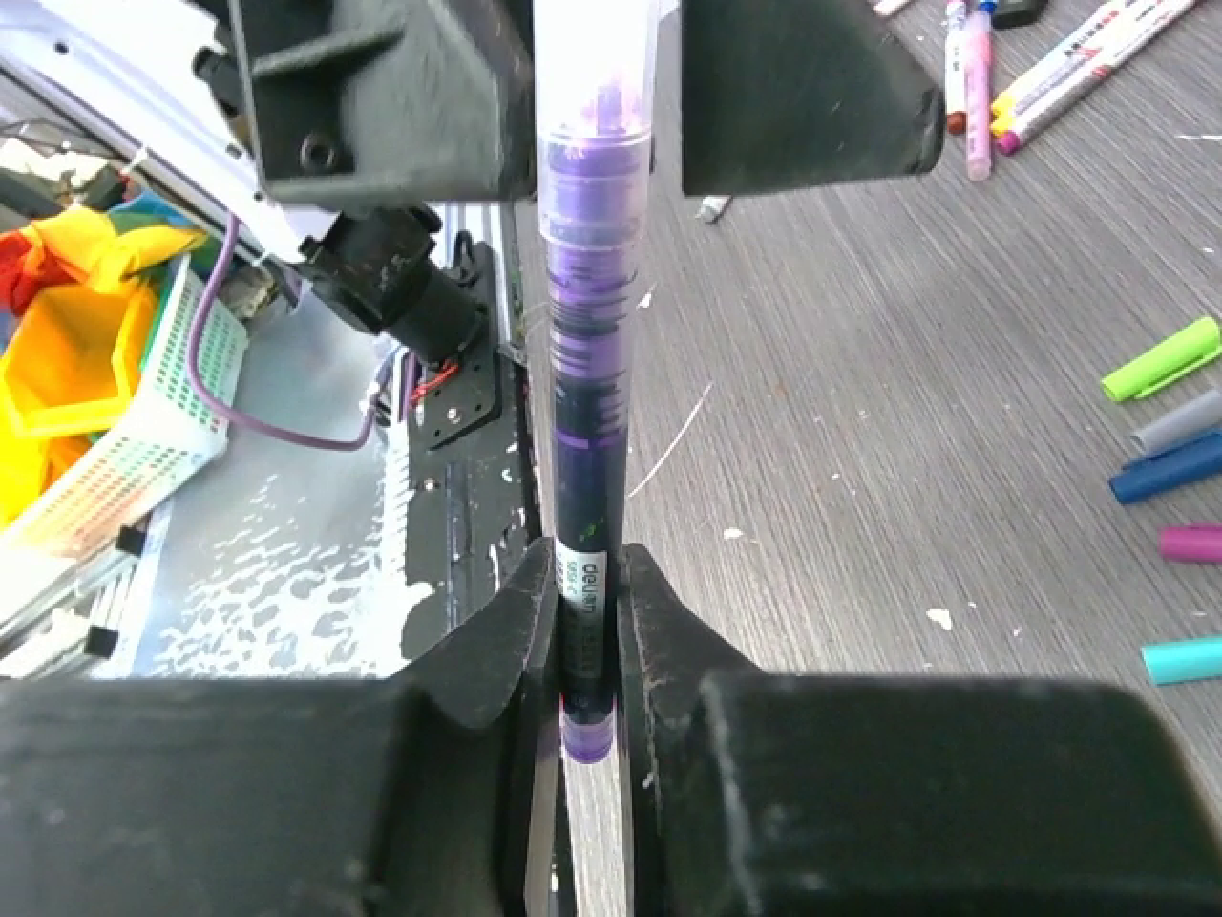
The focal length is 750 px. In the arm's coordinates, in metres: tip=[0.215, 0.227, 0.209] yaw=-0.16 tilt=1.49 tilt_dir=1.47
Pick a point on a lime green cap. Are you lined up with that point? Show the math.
Lime green cap: at (1190, 348)
Spot straight below the gripper: (871, 758)
Offset right in the picture ≈ 0.151 m
Offset up in the picture ≈ 0.125 m
Picture right, in the arm's axes = (cos(yaw), sin(yaw)) = (cos(-0.16), sin(-0.16)) = (0.987, -0.159)
Picture up, in the arm's axes = (-sin(yaw), cos(yaw)) = (0.159, 0.987)
Move = offset right × picture right + offset up × picture up = 0.151 × (0.987, -0.159) + 0.125 × (0.159, 0.987) = (0.169, 0.099) m
Goal = tip + move = (0.215, 0.227) + (0.169, 0.099) = (0.384, 0.326) m
Length of the move = √(0.169² + 0.099²) = 0.196 m
Lined up (within 0.02 m)? 0.196 ≥ 0.02, so no
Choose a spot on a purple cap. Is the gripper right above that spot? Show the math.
Purple cap: at (1180, 543)
Spot straight below the gripper: (871, 758)
Offset right in the picture ≈ 0.121 m
Offset up in the picture ≈ 0.053 m
Picture right, in the arm's axes = (cos(yaw), sin(yaw)) = (cos(-0.16), sin(-0.16)) = (0.987, -0.159)
Picture up, in the arm's axes = (-sin(yaw), cos(yaw)) = (0.159, 0.987)
Move = offset right × picture right + offset up × picture up = 0.121 × (0.987, -0.159) + 0.053 × (0.159, 0.987) = (0.128, 0.033) m
Goal = tip + move = (0.215, 0.227) + (0.128, 0.033) = (0.343, 0.260) m
Length of the move = √(0.128² + 0.033²) = 0.132 m
Lined up (within 0.02 m)? 0.132 ≥ 0.02, so no
